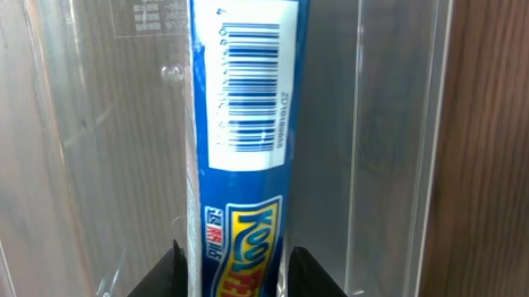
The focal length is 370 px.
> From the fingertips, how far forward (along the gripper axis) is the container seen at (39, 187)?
~0.084 m
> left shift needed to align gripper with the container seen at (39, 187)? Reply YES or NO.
YES
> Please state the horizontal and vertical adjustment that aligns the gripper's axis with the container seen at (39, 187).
left 0.099 m / down 0.025 m
